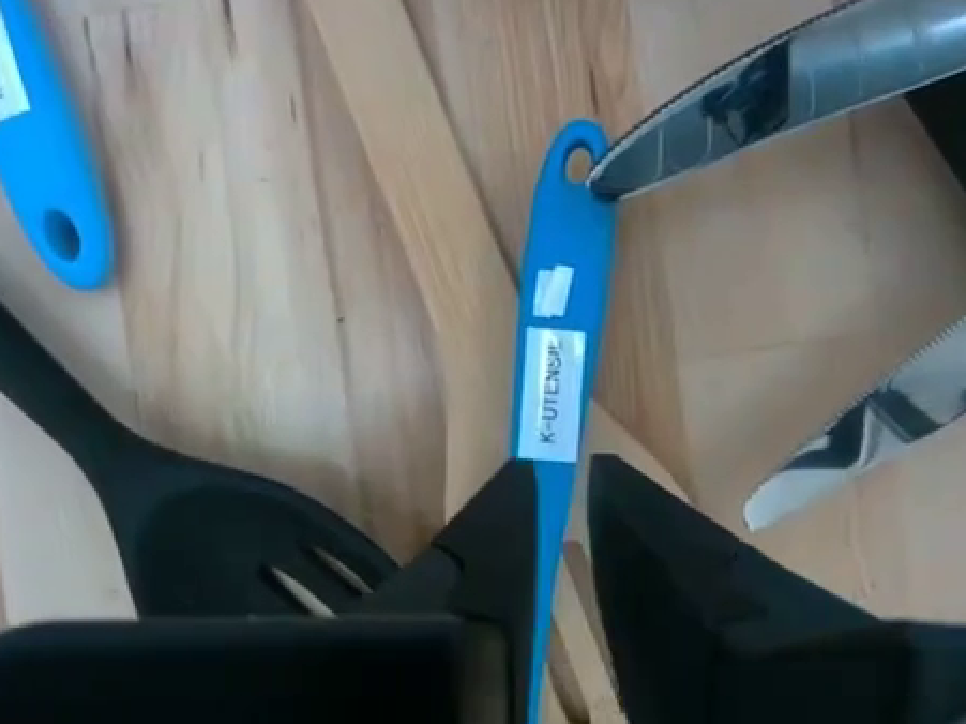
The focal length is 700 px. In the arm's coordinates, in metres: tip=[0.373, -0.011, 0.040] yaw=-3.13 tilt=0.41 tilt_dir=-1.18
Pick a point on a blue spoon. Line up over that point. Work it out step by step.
Blue spoon: at (549, 395)
Going straight down, the gripper lands at: (583, 459)
Offset right in the image ~ -0.006 m
Offset up in the image ~ 0.014 m
Image right, in the arm's axes = (cos(yaw), sin(yaw)) = (cos(-3.13), sin(-3.13)) = (-1.000, -0.012)
Image up, in the arm's axes = (-sin(yaw), cos(yaw)) = (0.012, -1.000)
Move = offset right * image right + offset up * image up = -0.006 * (-1.000, -0.012) + 0.014 * (0.012, -1.000) = (0.006, -0.014) m
New position = tip + move = (0.373, -0.011) + (0.006, -0.014) = (0.379, -0.025) m
Length of the move = sqrt(0.006**2 + (-0.014)**2) = 0.015 m
Lined up before moving (within 0.02 m)? 0.015 < 0.02, so yes
